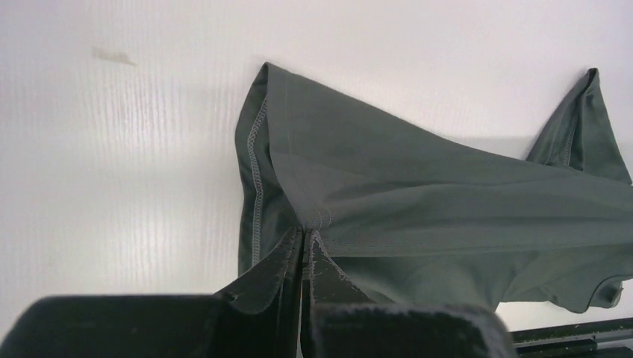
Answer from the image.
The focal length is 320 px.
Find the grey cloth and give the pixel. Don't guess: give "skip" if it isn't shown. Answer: (x=448, y=201)
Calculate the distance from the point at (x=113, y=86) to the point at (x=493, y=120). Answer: 14.5 in
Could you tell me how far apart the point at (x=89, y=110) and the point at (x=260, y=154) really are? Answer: 5.4 in
